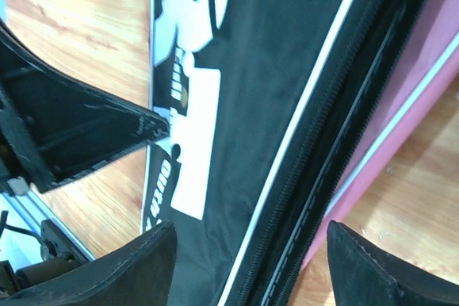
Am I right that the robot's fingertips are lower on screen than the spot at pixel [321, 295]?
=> no
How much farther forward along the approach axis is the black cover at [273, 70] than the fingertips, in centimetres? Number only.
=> 5.6
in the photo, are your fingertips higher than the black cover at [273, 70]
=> no
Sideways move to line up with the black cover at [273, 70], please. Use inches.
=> 0.6 right
